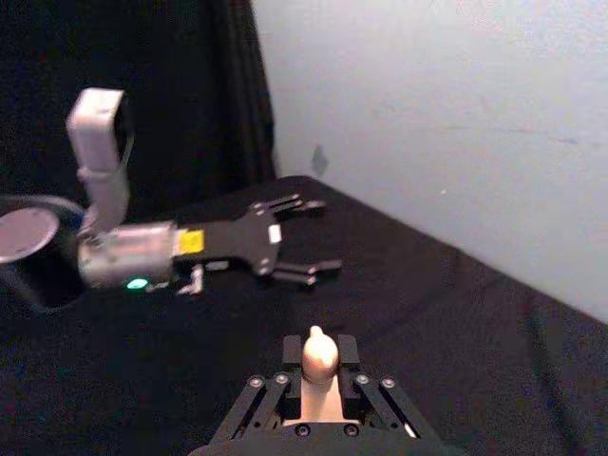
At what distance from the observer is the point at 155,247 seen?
0.326m

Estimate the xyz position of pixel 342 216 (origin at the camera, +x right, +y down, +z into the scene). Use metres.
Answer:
(0.072, -0.022, 0.666)

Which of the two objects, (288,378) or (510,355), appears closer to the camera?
(288,378)

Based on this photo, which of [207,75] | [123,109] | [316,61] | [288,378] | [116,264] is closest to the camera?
[288,378]

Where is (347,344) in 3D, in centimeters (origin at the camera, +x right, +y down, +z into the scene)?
(1.8, 4.7, 15.2)

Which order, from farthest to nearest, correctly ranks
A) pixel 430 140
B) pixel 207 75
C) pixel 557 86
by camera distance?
1. pixel 207 75
2. pixel 430 140
3. pixel 557 86

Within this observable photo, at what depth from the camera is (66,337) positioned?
1.461 feet

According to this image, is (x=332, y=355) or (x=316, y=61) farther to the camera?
(x=316, y=61)

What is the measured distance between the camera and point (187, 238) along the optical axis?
0.343 m

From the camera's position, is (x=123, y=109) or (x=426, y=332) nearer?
(x=123, y=109)

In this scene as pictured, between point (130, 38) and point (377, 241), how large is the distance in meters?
0.676

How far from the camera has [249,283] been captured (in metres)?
0.512

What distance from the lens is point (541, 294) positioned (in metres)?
0.425

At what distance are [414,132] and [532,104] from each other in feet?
0.572

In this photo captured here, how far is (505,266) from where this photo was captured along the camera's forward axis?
1.546 feet

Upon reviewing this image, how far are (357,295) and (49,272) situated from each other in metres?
0.323

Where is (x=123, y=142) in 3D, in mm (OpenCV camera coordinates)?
(-122, -59, 254)

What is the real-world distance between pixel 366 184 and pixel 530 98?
33.0cm

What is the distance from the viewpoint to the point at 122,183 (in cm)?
27.4

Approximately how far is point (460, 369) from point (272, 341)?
19.3 cm

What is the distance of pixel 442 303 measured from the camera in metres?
0.434

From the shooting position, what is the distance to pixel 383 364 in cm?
36.8

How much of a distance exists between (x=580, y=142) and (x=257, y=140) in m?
0.726
